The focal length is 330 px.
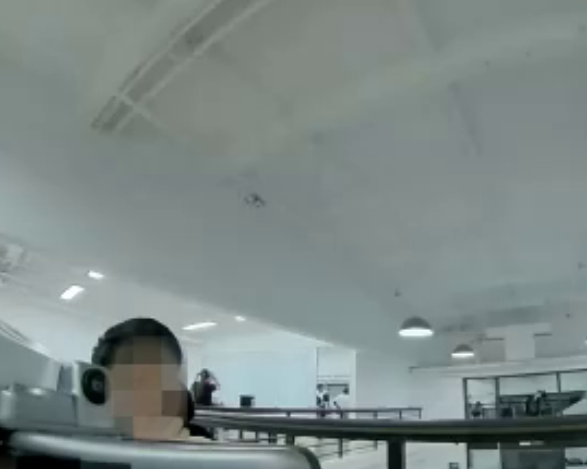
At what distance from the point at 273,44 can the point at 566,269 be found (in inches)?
184.36

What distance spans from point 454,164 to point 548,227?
1631mm

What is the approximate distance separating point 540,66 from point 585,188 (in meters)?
1.650

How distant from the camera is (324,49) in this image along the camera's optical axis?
258.2 centimetres

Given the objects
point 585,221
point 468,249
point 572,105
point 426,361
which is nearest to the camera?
point 572,105

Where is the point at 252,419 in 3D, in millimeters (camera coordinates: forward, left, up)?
(1434, 239, -835)

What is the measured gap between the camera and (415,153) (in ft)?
10.596

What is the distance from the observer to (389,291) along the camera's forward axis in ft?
17.190

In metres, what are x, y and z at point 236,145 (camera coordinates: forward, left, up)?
(3.540, 0.578, 0.890)

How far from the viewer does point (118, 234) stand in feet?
12.084

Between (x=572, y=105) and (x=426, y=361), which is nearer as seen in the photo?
(x=572, y=105)

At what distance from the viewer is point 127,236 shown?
12.240ft

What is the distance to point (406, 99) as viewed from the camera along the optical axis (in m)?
2.785

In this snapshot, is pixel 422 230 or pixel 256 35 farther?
pixel 422 230

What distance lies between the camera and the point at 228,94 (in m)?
3.054

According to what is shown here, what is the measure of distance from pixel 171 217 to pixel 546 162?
13.003 feet

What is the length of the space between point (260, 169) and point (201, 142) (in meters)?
0.654

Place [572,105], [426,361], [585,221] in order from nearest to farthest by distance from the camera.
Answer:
[572,105] < [585,221] < [426,361]

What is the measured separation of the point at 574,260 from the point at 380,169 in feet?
10.374

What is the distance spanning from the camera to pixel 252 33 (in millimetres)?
2546

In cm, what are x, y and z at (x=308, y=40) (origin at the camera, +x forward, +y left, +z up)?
(253.7, -3.8, 147.6)

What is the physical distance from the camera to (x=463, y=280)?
15.224ft
